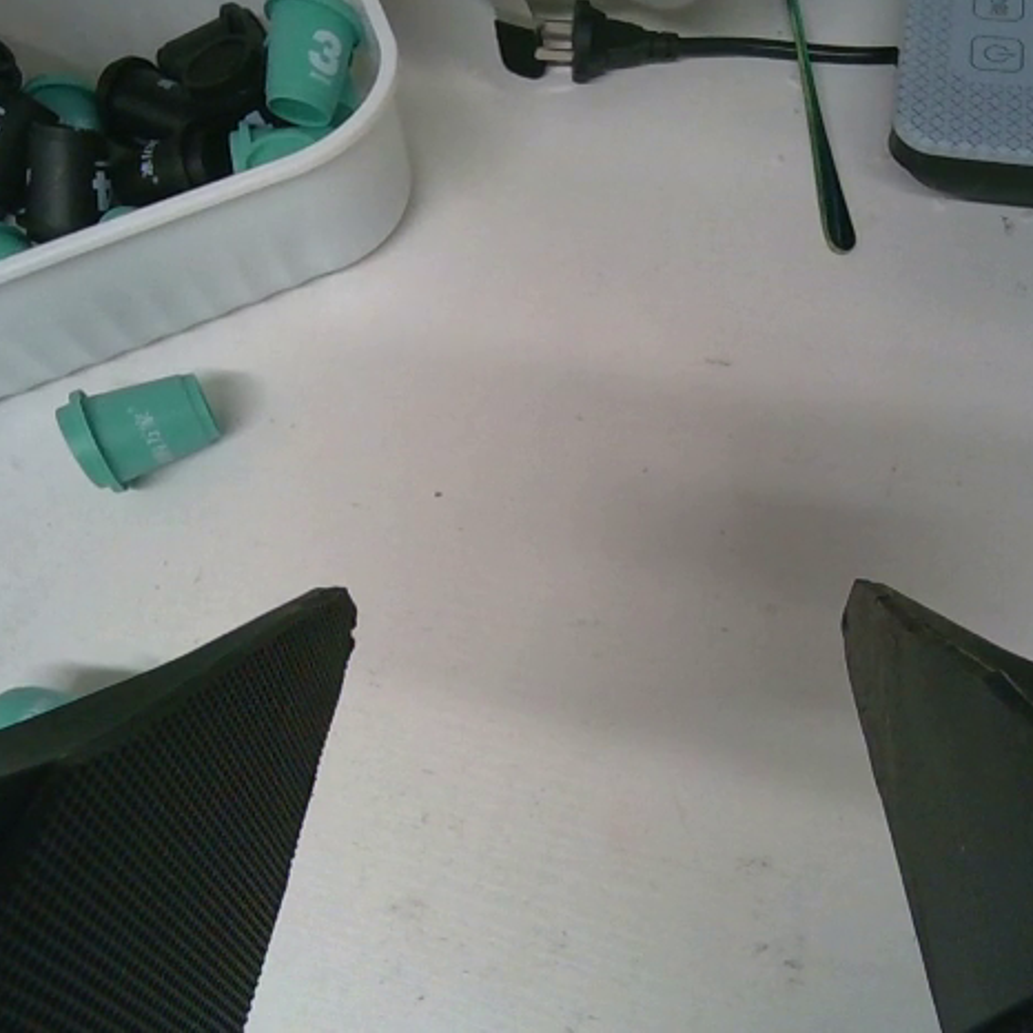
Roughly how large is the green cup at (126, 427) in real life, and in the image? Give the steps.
Real size ≈ 4.4 cm
Opposite edges: (74, 453), (201, 390)
Apparent size = √((201 − 74)² + (453 − 390)²) = 142 px
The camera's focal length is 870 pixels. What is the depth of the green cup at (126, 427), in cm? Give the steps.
Depth = focal length × real size ÷ apparent size = 870 × 4.4 ÷ 142 = 27.0 cm
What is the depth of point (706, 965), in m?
0.229
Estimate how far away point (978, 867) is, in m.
0.097
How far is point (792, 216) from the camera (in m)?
0.332
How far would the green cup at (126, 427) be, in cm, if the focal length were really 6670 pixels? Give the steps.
Depth = focal length × real size ÷ apparent size = 6670 × 4.4 ÷ 142 = 206.7 cm
